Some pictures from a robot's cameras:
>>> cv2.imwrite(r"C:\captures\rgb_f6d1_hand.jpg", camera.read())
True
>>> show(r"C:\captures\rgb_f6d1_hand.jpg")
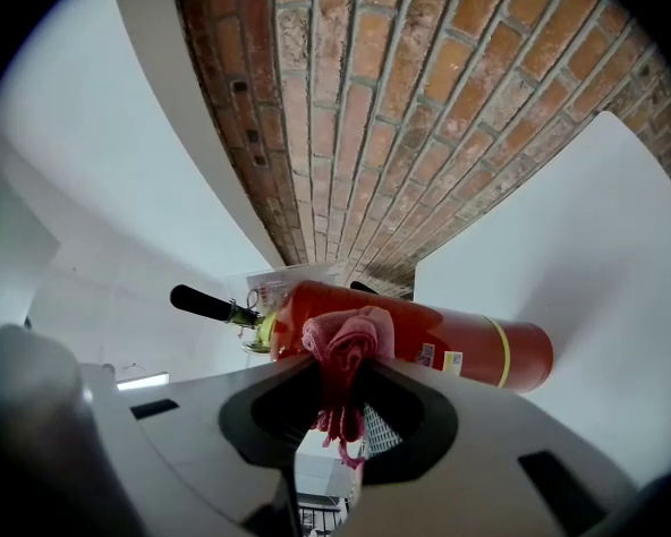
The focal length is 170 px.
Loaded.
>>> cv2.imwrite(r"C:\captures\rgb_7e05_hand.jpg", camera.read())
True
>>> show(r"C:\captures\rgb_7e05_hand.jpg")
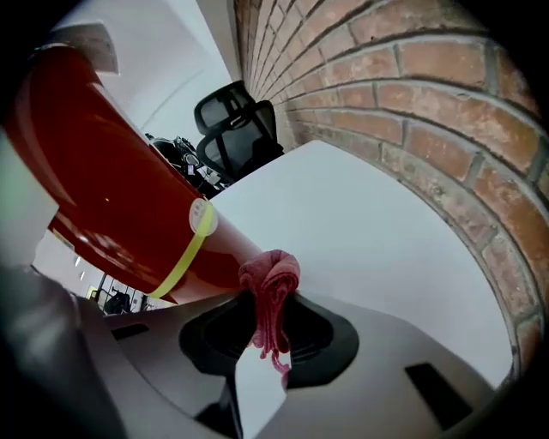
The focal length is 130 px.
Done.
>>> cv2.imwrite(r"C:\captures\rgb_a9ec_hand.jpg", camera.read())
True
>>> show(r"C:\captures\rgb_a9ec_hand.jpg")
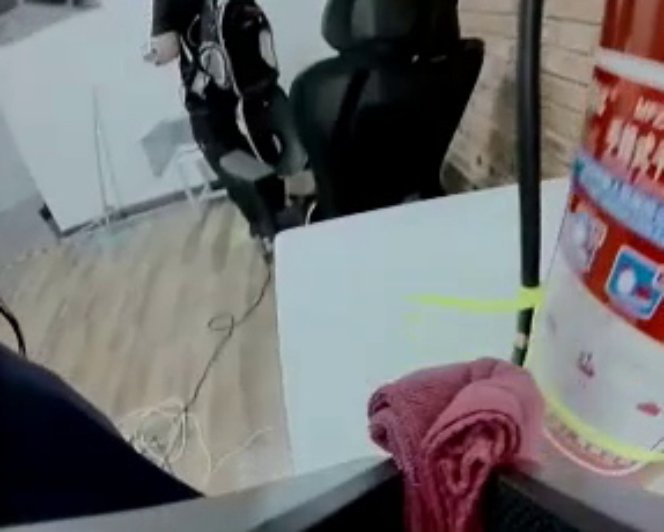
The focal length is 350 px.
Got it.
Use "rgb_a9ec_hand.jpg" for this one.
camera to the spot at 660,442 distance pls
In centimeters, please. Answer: roughly 10 cm
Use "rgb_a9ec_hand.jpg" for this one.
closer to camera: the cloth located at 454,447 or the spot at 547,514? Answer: the spot at 547,514
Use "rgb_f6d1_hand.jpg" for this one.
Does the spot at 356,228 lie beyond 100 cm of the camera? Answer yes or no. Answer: no
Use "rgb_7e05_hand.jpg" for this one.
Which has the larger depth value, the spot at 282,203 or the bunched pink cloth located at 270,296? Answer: the spot at 282,203
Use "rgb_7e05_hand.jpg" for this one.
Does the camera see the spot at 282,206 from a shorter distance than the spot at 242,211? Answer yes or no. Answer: yes
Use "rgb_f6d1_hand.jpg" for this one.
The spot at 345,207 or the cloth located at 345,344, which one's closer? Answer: the cloth located at 345,344
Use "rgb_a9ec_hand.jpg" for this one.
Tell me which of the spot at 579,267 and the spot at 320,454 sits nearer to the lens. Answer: the spot at 579,267
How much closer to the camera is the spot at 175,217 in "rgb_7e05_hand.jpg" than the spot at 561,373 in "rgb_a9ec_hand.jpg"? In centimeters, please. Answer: 4 cm
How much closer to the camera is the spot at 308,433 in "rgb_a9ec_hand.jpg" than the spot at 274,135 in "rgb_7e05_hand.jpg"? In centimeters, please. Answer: 41 cm
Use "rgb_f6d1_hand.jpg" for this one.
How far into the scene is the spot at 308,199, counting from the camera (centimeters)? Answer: roughly 53 cm
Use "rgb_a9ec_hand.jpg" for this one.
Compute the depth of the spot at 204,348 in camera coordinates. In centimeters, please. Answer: roughly 154 cm
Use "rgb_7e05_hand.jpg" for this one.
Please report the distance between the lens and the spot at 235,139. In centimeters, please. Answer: roughly 61 cm
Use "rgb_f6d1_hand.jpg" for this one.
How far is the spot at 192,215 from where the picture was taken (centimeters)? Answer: roughly 44 cm
